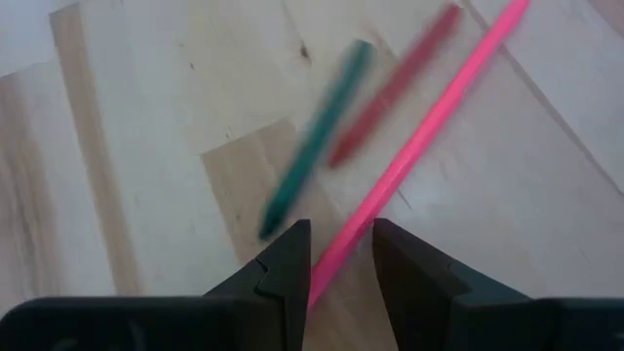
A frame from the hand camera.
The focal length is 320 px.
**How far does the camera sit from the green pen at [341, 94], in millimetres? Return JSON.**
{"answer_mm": 128}

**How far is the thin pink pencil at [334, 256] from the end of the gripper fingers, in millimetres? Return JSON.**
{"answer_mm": 9}

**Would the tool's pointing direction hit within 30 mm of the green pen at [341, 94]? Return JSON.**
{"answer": false}

